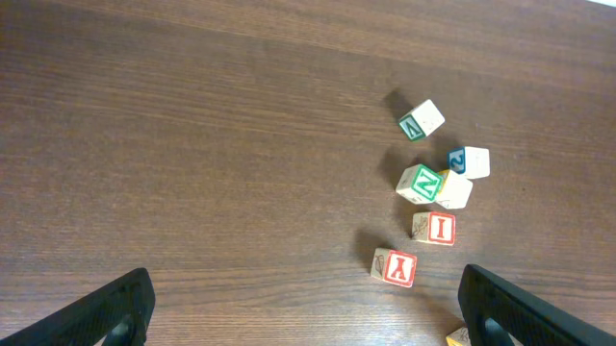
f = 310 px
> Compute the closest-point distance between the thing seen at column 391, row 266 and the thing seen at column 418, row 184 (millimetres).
Around 57 mm
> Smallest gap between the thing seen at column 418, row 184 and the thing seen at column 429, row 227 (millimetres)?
Around 9 mm
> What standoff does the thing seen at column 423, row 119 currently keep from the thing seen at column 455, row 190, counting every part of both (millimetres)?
Around 41 mm
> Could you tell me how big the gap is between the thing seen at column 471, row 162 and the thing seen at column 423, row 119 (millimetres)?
Around 34 mm
